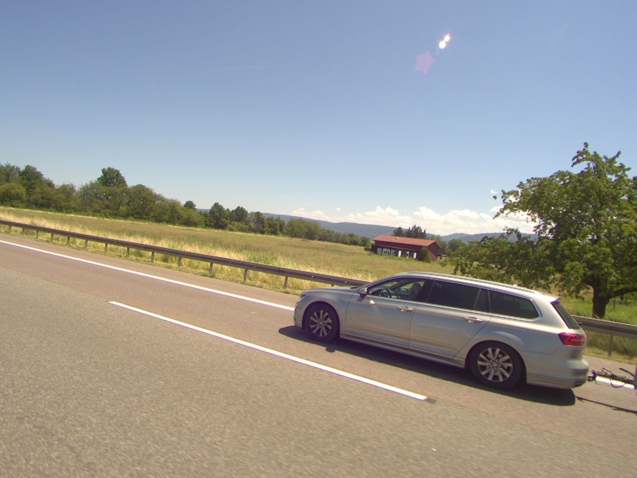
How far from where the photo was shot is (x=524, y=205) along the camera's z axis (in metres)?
19.5

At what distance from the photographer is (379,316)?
6.27 m

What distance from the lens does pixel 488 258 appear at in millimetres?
19851

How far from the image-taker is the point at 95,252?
2032cm

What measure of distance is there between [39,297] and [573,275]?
17.6m

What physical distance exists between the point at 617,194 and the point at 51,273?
21896 mm

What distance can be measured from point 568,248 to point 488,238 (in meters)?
6.03

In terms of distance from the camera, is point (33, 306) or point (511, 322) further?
point (33, 306)

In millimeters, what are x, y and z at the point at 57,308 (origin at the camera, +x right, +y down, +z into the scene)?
(-4471, 1152, 6676)

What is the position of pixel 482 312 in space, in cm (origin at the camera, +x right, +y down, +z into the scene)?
(233, 100, 565)

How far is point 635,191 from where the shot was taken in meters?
18.5

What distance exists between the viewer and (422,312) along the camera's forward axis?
597 cm

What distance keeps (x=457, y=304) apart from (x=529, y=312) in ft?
3.33

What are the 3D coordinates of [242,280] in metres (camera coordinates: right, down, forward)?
(-3.22, 1.70, 16.53)

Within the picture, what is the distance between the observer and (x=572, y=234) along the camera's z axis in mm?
19756

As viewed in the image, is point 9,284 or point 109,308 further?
point 9,284

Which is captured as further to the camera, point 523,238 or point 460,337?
point 523,238

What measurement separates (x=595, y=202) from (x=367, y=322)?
15808 mm

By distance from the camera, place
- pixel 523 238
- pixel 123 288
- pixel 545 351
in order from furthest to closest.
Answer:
pixel 523 238 > pixel 123 288 > pixel 545 351

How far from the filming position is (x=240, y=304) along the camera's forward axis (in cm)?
1003

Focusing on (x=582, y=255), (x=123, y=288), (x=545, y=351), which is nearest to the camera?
(x=545, y=351)

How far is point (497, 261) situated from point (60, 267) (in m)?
18.2

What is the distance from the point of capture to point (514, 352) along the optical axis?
17.5 ft
